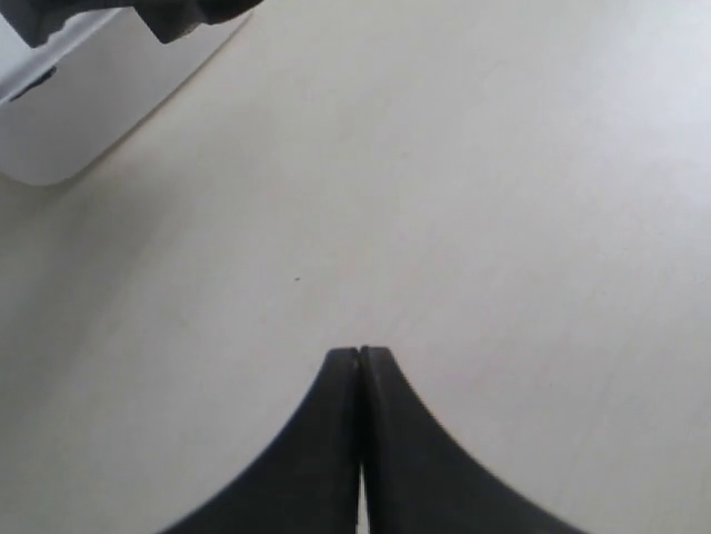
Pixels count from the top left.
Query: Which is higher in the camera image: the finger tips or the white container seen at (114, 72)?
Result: the white container seen at (114, 72)
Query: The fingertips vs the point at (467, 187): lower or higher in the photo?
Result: lower
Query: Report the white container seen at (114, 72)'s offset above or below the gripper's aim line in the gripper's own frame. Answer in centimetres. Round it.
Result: up 6
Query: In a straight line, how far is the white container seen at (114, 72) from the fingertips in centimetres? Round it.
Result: 21
